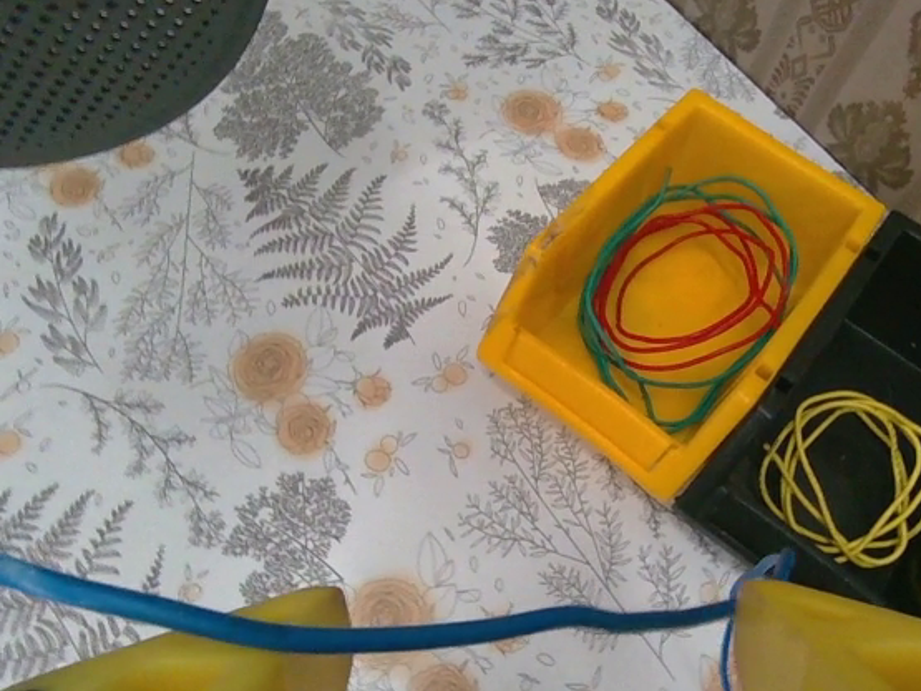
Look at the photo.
<question>Is the black plastic bin located at 920,331 closest to the right or left edge of the photo?</question>
<answer>Right</answer>
<question>If the gripper's shell got scuffed by the yellow coil located at 883,543, which side, left or right in the camera's view, would the scuff most likely be on?</question>
<answer>Right</answer>
